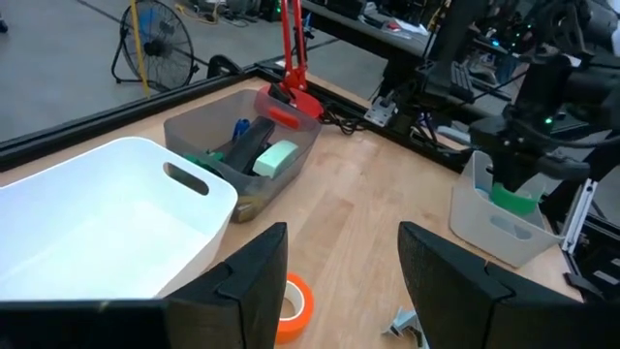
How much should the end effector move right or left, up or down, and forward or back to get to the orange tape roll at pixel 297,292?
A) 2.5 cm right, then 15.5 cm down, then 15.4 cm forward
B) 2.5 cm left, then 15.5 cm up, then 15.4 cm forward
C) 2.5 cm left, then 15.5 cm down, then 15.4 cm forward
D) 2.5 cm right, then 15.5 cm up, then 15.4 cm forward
C
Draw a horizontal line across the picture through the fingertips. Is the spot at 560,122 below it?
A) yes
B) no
B
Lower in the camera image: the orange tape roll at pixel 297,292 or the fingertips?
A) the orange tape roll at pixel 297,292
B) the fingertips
A
